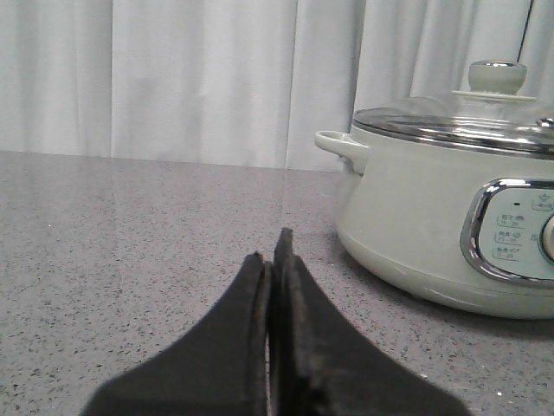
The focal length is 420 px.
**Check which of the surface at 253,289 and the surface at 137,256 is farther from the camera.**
Looks like the surface at 137,256.

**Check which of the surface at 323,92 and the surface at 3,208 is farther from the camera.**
Looks like the surface at 323,92.

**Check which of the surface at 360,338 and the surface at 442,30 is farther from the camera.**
Looks like the surface at 442,30.

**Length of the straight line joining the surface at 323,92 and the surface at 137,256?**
Around 48.3 cm, point to point.

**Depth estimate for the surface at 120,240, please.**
It's about 42.4 cm away.

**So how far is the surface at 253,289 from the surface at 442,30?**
Approximately 76.4 cm.

